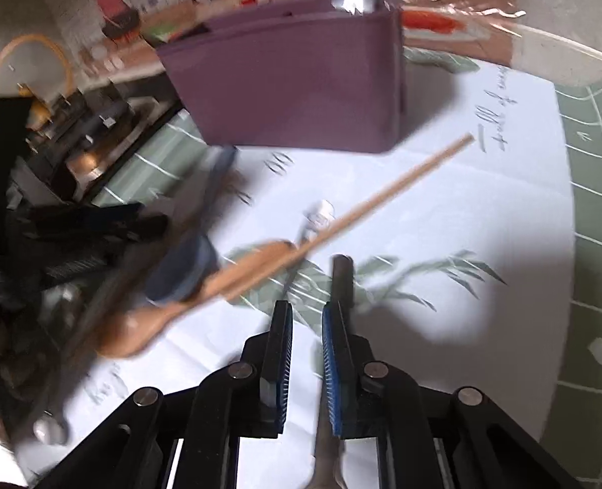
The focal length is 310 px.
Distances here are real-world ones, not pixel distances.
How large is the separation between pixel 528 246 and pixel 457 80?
0.193 meters

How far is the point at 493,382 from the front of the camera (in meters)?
0.116

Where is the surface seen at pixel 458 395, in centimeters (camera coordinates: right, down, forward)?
(3.9, 3.8, 6.3)

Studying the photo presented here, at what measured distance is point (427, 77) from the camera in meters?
0.259

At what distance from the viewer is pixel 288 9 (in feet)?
0.655

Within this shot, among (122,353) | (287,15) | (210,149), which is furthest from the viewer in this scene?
(210,149)

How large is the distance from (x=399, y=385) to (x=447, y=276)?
0.102 meters

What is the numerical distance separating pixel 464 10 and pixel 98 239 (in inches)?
15.38

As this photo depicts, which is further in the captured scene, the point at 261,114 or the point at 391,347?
the point at 261,114

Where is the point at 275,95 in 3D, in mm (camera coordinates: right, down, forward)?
(-19, -104, 198)

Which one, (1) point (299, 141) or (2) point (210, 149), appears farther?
(2) point (210, 149)

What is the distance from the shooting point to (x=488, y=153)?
0.626 ft

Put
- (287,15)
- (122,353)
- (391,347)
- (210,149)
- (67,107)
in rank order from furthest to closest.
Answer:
(67,107), (210,149), (287,15), (122,353), (391,347)

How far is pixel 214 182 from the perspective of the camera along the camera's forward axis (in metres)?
0.243

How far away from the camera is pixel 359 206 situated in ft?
0.636

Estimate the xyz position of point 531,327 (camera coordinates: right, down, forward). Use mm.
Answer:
(119, 45, 123)

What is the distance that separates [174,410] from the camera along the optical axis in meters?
0.069

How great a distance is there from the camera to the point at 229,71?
0.191 meters

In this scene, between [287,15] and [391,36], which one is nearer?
[391,36]

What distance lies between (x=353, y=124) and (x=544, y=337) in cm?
17.9

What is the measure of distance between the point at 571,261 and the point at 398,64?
0.549 ft

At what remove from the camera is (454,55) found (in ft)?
0.886

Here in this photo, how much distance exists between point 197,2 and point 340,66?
1.420 feet
